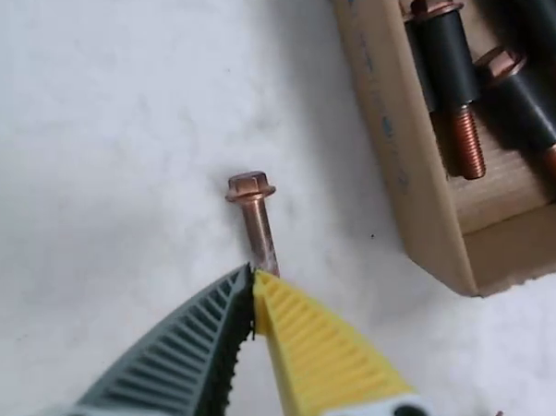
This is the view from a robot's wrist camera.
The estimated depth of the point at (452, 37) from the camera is 16 centimetres.
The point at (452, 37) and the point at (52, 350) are 21 centimetres apart.
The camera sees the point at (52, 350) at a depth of 18 centimetres.
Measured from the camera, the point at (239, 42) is 17 centimetres away.
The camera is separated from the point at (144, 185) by 18 centimetres.
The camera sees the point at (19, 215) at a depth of 18 centimetres.
